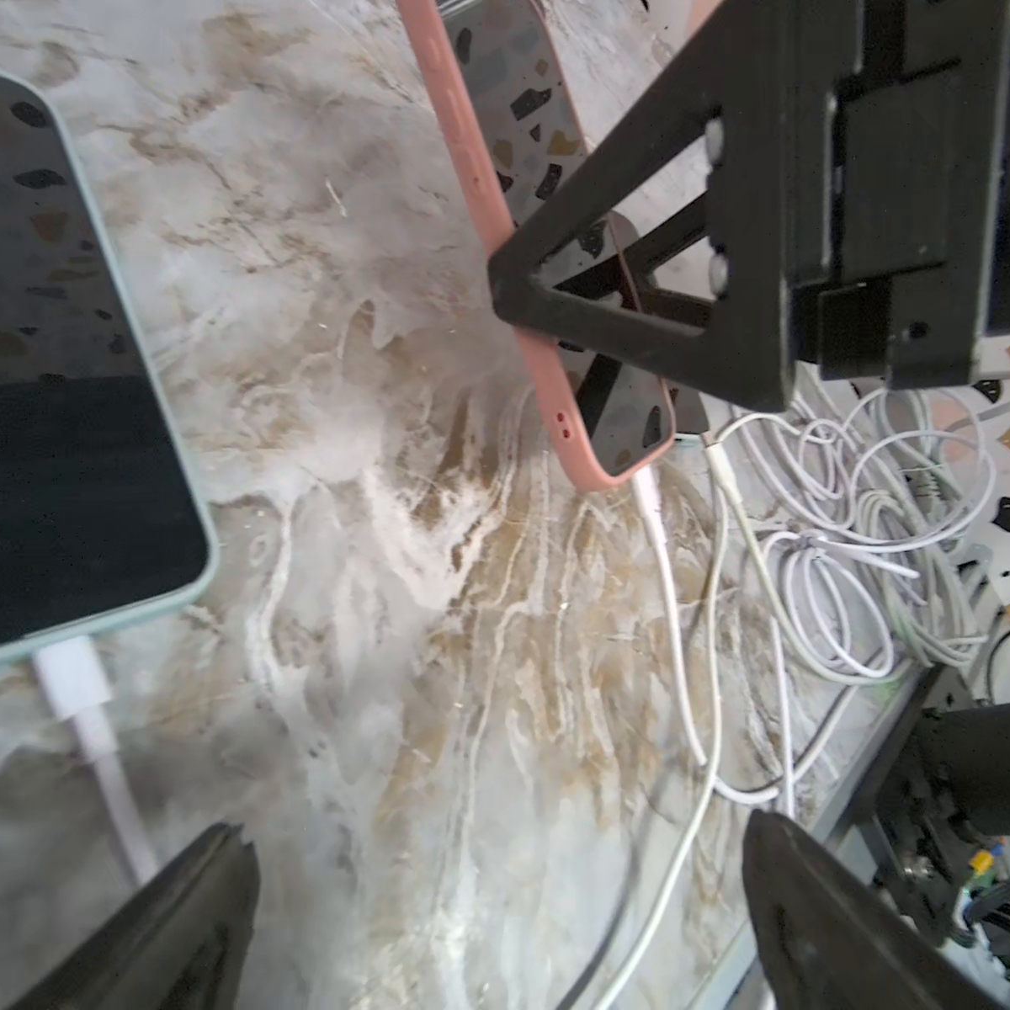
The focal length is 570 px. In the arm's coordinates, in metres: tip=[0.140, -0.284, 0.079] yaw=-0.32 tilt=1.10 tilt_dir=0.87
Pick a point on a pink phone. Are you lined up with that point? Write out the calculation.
Pink phone: pixel (484, 47)
Going straight down, the gripper lands at: (341, 850)
Gap right in the image ~ -0.020 m (measured in the arm's xy plane; from this camera angle, the point appears right of the landing spot)
Gap up in the image ~ 0.186 m
Image right, in the arm's axes = (cos(yaw), sin(yaw)) = (cos(-0.32), sin(-0.32)) = (0.949, -0.315)
Image up, in the arm's axes = (-sin(yaw), cos(yaw)) = (0.315, 0.949)
Move = gap right * image right + gap up * image up = -0.020 * (0.949, -0.315) + 0.186 * (0.315, 0.949) = (0.040, 0.183) m
Target = tip + move = (0.140, -0.284) + (0.040, 0.183) = (0.180, -0.101) m
Distance to move = sqrt(0.040**2 + 0.183**2) = 0.187 m
Lined up (within 0.02 m)? 0.187 >= 0.02, so no
